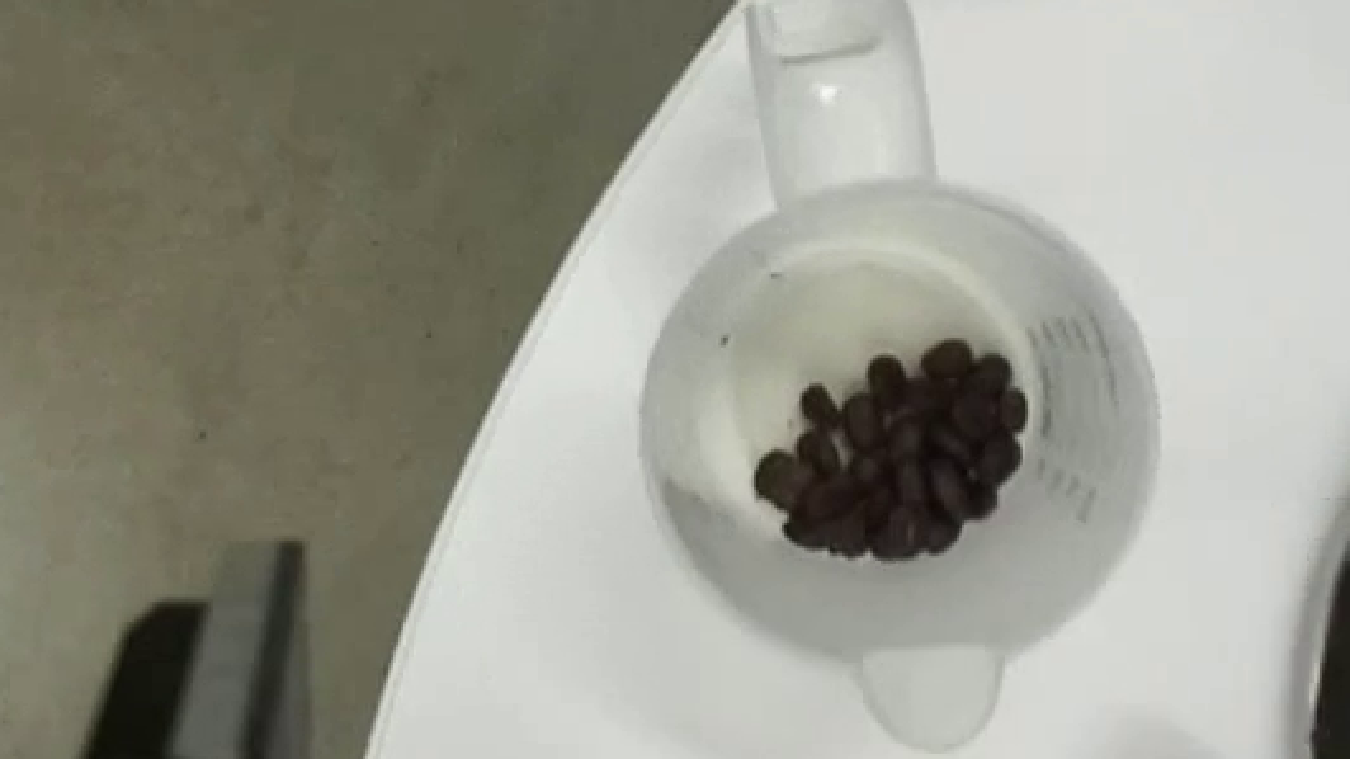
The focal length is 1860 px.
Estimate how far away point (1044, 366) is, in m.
0.377
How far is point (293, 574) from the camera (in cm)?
14.7
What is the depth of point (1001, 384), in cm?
37.9
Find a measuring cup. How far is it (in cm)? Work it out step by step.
Position in the image: (1087, 437)
Edges: (661, 513), (1056, 237)
Size in pixels = sqrt((1056 - 661)**2 + (513 - 237)**2) = 482 px
Actual size ~ 9.8 cm
Distance from the camera = focal length * actual size / size in pixels = 1860 * 9.8 / 482 = 37.8 cm
